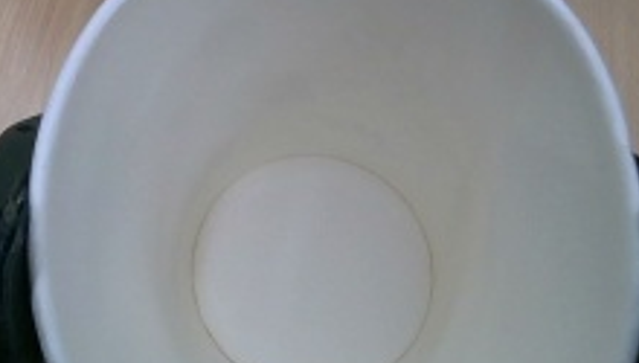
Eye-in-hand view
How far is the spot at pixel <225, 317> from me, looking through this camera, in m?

0.12 m

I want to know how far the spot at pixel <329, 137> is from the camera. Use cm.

13 cm

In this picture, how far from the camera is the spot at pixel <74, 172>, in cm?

8 cm

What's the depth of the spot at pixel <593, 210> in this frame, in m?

0.08 m

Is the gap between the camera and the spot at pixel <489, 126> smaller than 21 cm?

yes

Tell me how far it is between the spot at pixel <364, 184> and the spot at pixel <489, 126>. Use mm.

41 mm

